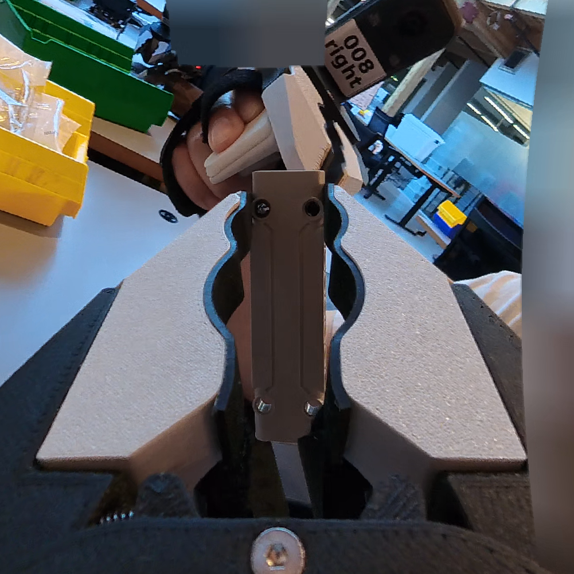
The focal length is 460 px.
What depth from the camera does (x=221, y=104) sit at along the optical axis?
21.1 cm

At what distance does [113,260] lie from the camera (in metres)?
0.590

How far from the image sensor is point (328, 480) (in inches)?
6.40

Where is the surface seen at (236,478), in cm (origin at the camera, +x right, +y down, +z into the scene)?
(-4.3, 16.3, 42.8)

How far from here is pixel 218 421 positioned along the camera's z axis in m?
0.074

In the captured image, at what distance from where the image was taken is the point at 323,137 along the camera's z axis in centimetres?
16.9

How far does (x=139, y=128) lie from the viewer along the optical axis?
91.1cm

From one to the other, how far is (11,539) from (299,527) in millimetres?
35

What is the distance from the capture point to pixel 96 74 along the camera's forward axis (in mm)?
775

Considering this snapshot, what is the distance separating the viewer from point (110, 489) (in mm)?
64

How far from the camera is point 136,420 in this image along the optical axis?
2.83 inches

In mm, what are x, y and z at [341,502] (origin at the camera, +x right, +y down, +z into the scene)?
(22, 84, 196)

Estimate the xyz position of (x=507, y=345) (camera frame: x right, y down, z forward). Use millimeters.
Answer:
(39, 9, 82)
